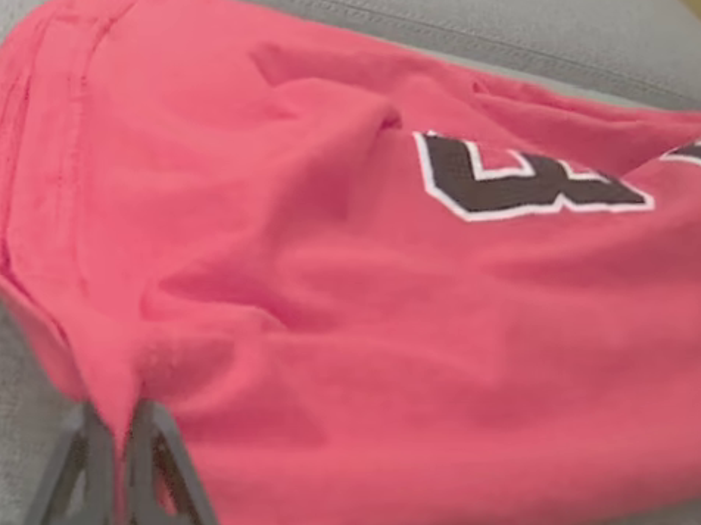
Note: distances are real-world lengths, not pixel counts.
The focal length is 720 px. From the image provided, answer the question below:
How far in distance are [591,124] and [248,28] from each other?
130 millimetres

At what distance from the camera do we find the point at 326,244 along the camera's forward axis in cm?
19.2

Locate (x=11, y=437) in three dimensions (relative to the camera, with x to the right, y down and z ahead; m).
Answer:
(-0.063, 0.033, 0.125)

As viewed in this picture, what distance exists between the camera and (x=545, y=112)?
0.30 meters

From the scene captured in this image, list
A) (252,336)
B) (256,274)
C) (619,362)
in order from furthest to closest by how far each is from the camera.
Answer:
(619,362)
(256,274)
(252,336)

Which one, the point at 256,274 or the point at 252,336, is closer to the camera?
the point at 252,336

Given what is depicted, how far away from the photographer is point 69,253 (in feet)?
0.50

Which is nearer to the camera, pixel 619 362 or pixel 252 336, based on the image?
pixel 252 336

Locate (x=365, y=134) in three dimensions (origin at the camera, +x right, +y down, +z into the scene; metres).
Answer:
(0.003, -0.036, 0.222)

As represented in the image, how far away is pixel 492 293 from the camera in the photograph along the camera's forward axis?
194mm

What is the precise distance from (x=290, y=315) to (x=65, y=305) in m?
0.06

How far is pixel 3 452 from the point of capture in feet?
0.40

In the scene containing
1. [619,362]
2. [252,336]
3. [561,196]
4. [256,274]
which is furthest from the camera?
[561,196]

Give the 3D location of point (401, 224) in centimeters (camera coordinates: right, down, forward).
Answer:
(1.3, -1.0, 21.5)

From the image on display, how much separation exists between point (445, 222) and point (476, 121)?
81mm

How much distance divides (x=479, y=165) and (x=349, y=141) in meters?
0.05

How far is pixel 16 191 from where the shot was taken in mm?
163

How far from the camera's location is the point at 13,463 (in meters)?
0.12

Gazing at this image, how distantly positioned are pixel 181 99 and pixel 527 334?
4.61 inches

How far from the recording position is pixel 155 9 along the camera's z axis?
27.9cm

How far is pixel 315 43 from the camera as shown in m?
0.28

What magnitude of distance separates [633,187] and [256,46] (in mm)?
131
